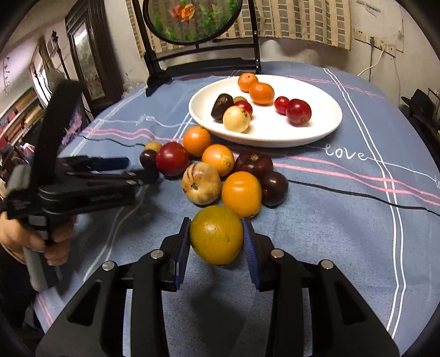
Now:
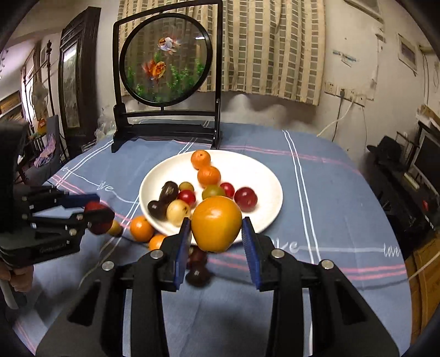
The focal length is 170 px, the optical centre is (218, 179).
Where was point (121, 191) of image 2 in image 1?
[163, 120]
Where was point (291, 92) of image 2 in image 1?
[322, 36]
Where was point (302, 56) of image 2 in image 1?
[327, 3]
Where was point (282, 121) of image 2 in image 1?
[316, 66]
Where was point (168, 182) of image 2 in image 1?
[222, 95]
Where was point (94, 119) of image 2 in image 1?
[119, 84]
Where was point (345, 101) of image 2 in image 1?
[376, 49]
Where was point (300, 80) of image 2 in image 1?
[329, 25]
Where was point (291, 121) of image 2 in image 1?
[324, 66]
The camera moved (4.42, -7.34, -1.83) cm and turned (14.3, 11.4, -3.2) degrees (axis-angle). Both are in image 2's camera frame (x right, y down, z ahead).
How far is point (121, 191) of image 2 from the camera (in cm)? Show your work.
Match in image 1: (163, 120)
Lens distortion: too large to triangulate
Depth ≈ 31.8 cm
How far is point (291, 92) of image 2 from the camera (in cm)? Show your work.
Match in image 1: (322, 36)
Lens distortion: too large to triangulate
Depth ≈ 76.0 cm
